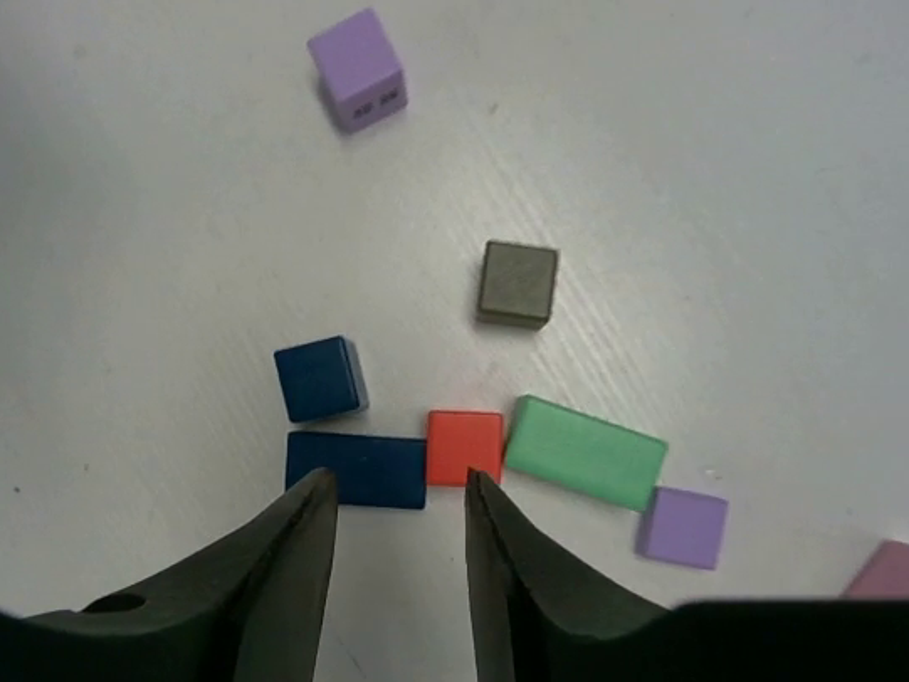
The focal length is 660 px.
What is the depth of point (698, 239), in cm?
28.3
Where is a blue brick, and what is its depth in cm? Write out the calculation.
Pixel: (380, 471)
Edges: (286, 464), (423, 474)
Span in the image = √((423 − 286)² + (474 − 464)²) = 137 px
Actual span ≈ 5.8 cm
Depth = focal length × actual span ÷ span in the image = 660 × 5.8 ÷ 137 = 27.9 cm
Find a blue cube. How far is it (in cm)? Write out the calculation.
Pixel: (320, 373)
Edges: (283, 389), (359, 370)
Span in the image = √((359 − 283)² + (389 − 370)²) = 78 px
Actual span ≈ 3.1 cm
Depth = focal length × actual span ÷ span in the image = 660 × 3.1 ÷ 78 = 26.2 cm
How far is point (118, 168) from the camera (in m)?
0.295
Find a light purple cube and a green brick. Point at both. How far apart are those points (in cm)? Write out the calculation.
Light purple cube: pixel (362, 71), depth ≈ 25.9 cm
Green brick: pixel (597, 457), depth ≈ 25.7 cm
Gap in the image plane ≈ 17.8 cm
Depth gap = 25.9 − 25.7 = 0.2 cm
Distance = √(gap in the image plane² + depth gap²) = √(17.8² + 0.2²) = 17.8 cm
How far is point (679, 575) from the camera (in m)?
0.285
